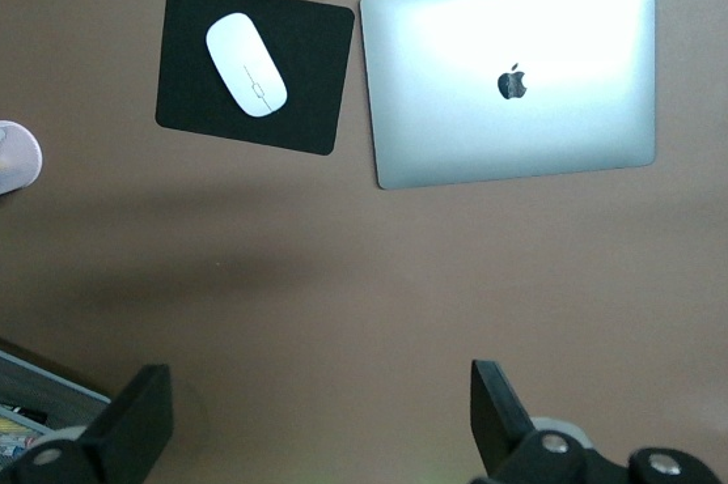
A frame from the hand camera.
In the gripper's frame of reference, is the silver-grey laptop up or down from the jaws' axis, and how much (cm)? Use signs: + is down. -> -14.0
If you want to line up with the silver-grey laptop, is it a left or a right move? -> right
